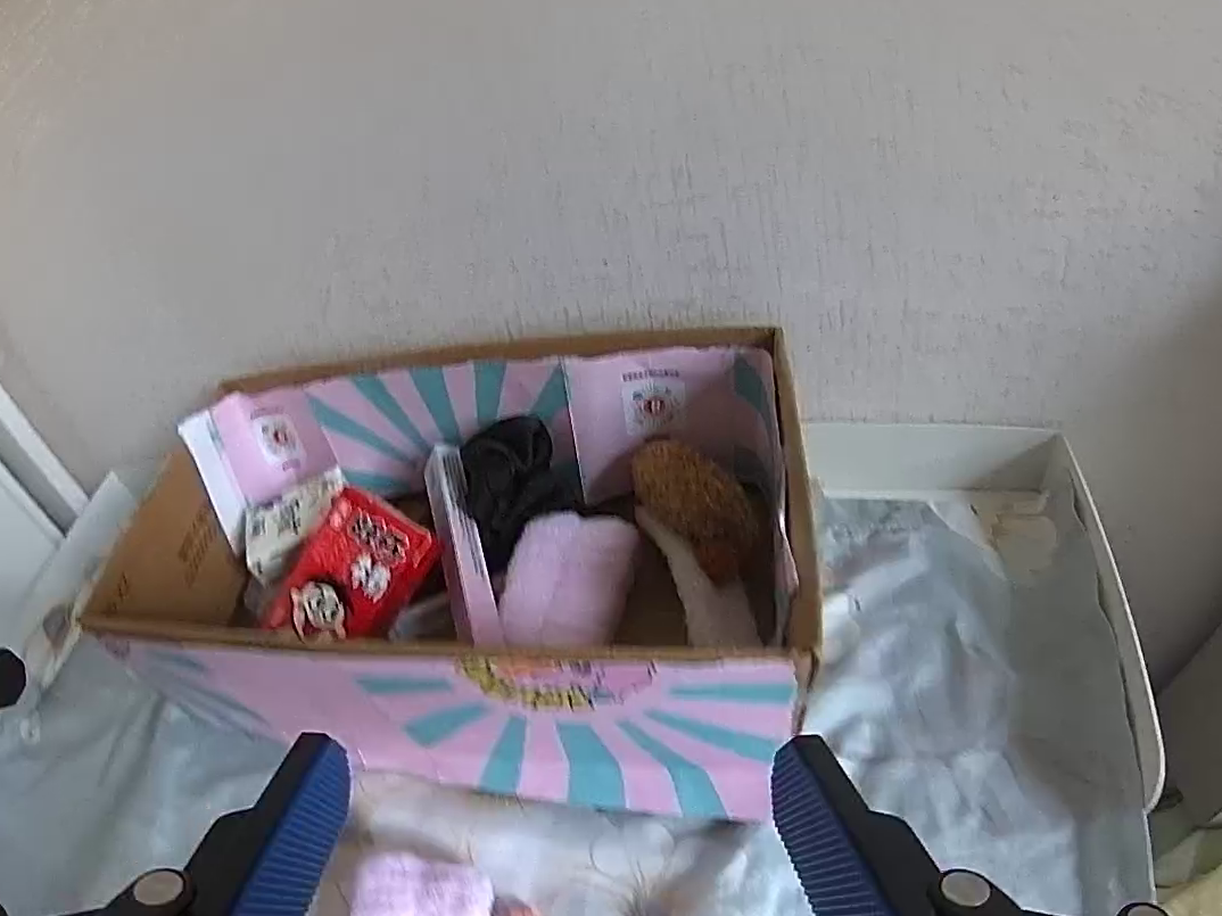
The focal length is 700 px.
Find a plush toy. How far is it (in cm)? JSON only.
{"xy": [685, 490], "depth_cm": 28.5}
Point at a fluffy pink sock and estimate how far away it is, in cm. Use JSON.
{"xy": [571, 567], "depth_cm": 27.9}
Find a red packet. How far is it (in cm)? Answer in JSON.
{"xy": [363, 562], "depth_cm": 28.0}
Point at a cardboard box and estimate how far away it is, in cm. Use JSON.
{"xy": [673, 726], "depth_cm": 20.7}
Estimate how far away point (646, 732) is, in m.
0.212
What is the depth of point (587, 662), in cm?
19.0
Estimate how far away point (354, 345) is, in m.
0.325
